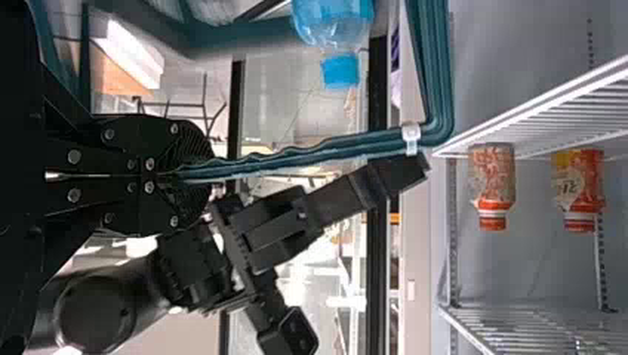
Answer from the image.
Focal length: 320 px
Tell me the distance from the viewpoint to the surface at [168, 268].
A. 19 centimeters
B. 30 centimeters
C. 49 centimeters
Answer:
B
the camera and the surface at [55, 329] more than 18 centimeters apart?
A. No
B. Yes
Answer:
B
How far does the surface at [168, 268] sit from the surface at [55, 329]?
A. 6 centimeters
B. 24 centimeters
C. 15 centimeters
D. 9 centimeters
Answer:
D
